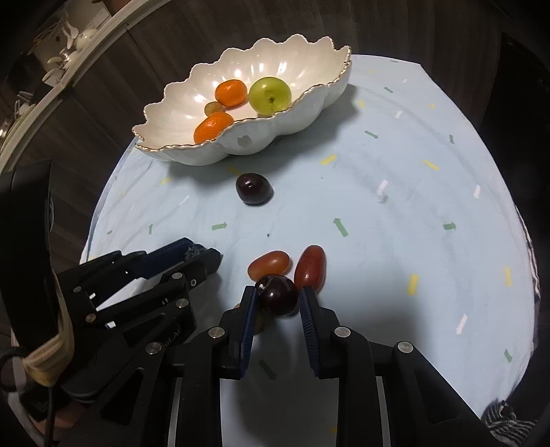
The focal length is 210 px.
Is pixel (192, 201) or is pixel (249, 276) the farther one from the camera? pixel (192, 201)
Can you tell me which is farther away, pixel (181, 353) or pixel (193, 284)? pixel (193, 284)
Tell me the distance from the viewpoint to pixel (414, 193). 14.2 cm
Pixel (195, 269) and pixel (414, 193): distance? 17.5 cm
